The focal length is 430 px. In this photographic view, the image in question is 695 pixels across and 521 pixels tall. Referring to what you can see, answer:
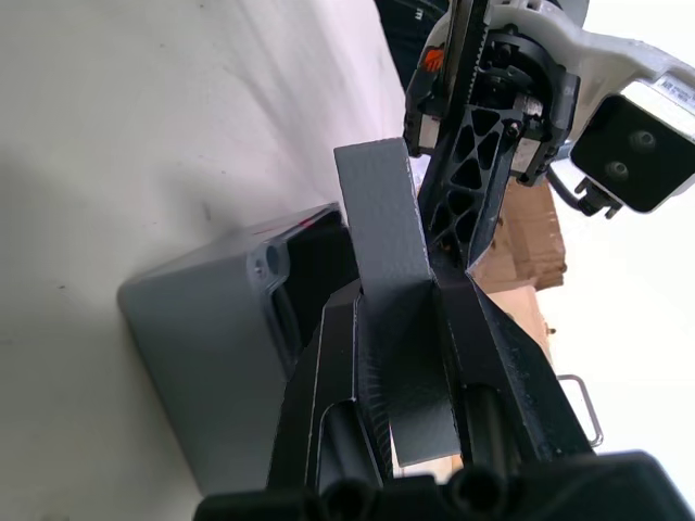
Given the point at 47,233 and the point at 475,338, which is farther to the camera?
the point at 47,233

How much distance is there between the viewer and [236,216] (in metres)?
0.169

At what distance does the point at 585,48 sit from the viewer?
0.151m

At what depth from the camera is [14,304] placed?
84mm

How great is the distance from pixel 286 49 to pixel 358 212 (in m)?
0.190

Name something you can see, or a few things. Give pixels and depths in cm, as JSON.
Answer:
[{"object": "lid", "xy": [380, 218], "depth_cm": 8.9}]

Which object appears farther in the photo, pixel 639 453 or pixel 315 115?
pixel 315 115

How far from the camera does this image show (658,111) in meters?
0.150

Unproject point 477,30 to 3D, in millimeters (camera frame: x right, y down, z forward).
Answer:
(40, -74, 135)

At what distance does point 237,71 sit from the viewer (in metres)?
0.186

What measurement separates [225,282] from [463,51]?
106 millimetres

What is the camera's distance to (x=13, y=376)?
83 mm

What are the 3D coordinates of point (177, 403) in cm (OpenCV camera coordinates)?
(-4.5, 3.7, 11.1)

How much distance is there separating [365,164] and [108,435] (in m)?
0.086

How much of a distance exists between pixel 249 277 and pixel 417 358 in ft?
0.137

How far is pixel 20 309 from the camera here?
0.279ft

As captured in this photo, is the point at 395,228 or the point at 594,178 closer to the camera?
the point at 395,228

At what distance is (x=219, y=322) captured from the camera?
0.340 feet
